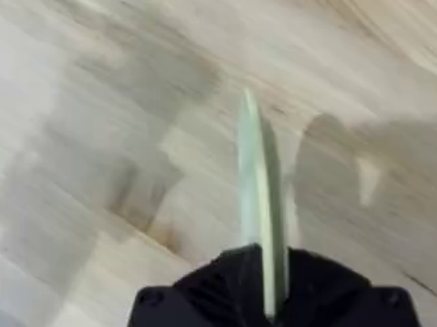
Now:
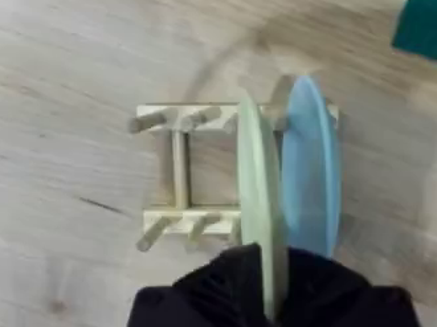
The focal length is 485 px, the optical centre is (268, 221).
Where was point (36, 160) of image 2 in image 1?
[377, 231]
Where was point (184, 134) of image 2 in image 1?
out of view
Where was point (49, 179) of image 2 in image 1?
[382, 250]
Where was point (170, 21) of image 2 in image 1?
out of view
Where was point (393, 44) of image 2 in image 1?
out of view
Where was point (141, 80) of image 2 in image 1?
out of view
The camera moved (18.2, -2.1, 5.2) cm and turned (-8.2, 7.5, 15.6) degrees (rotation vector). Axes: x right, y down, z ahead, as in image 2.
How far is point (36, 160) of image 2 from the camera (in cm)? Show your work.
Same point in image 1: (377, 231)
Lens distortion: small
With the camera's turn undone = (377, 231) rotated by (8.2, -7.5, -15.6) degrees = (303, 142)
Disparity in x = 303 − 36 = 267 px
Pixels from centre = 303 − 268 = 35 px
Depth = (focal length × move right − pixels from centre × move ahead) ÷ disparity = (485 × 18.2 − 35 × 5.2) ÷ 267 = (8827 − 182) ÷ 267 = 8645 ÷ 267 = 32.4 cm
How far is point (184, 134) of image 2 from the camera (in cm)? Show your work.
Same point in image 1: out of view, so can't triangulate
Depth by eye ≈ 31.3 cm
